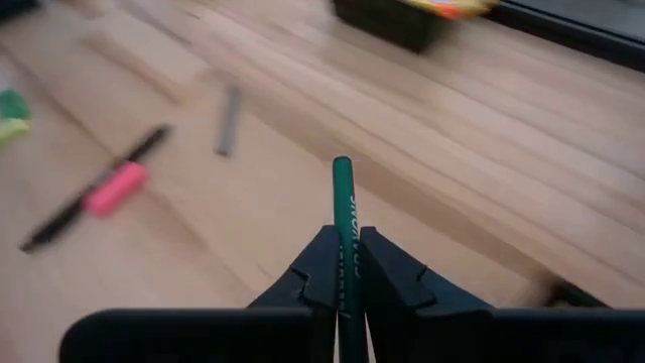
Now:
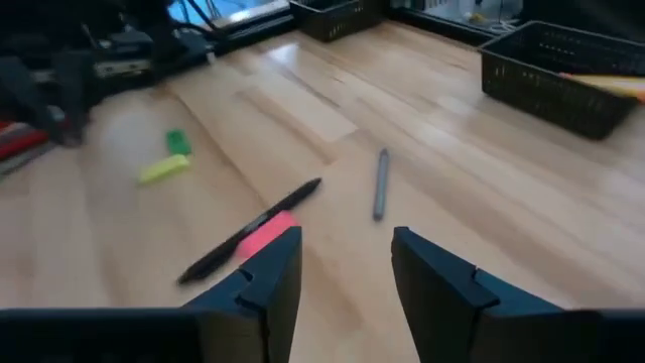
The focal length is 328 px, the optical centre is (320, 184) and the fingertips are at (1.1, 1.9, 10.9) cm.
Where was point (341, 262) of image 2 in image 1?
[189, 200]
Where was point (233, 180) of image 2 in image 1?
[79, 137]
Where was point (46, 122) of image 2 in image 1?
out of view
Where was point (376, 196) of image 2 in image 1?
[225, 134]
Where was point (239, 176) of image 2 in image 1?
[85, 132]
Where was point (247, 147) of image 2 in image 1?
[92, 100]
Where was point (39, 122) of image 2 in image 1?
out of view
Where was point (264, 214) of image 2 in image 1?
[109, 167]
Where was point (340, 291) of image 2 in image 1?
[187, 226]
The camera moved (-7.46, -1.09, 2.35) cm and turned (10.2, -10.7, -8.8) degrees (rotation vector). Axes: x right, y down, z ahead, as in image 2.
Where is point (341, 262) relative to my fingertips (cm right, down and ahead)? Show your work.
In image 1: (189, 200)
Lens distortion: small
Corrected for the turn = (189, 200) rotated by (-10.2, 10.7, 8.8) degrees = (249, 242)
Shift in x = 249 - 341 = -92 px
Pixels from centre = 249 - 320 = -71 px
Depth = (focal length * move right - pixels from centre * move ahead) / shift = (328 * (-7.46) - (-71) * 2.35) / (-92) = (-2446.88 - (-166.85)) / (-92) = -2280.03 / (-92) = 24.8 cm
Right of the camera = (x - centre x) * depth / focal length = (341 - 320) * 24.8 / 328 = 1.6 cm
Down from the camera = (y - centre y) * depth / focal length = (262 - 184) * 24.8 / 328 = 5.9 cm
Offset = (right, down, depth) - fingertips = (1.6, 5.9, 24.8) - (1.1, 1.9, 10.9) = (0.5, 4.0, 13.9) cm
If I closed now, would that point be between the fingertips? no
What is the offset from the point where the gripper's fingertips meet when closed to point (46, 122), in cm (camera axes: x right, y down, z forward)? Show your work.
In image 1: out of view, so can't triangulate
Depth: about 24.4 cm
Right of the camera: about -20.6 cm
Down from the camera: about -4.7 cm
Offset = (right, down, depth) - fingertips = (-20.6, -4.7, 24.4) - (1.1, 1.9, 10.9) = (-21.7, -6.6, 13.5) cm
If I closed now, would that point be between the fingertips? no
